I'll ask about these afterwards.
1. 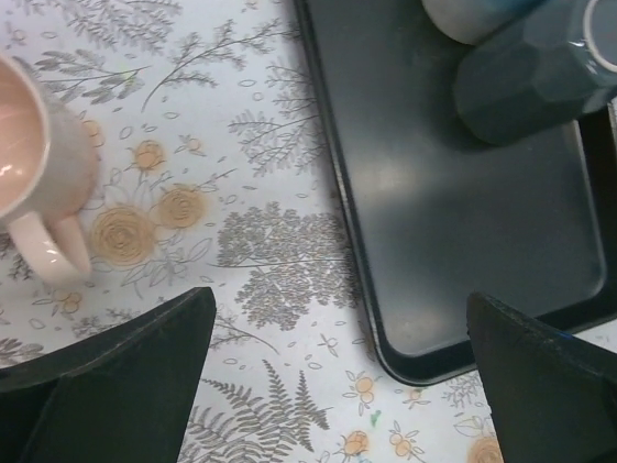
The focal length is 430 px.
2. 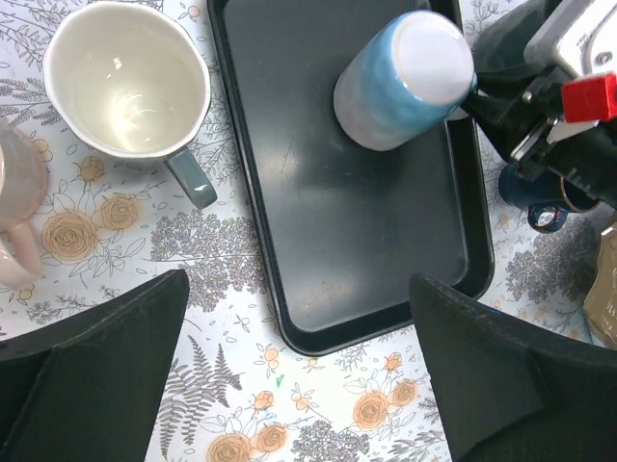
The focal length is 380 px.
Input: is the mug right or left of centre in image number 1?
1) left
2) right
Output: 1
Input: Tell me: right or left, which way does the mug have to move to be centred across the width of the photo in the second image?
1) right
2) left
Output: 1
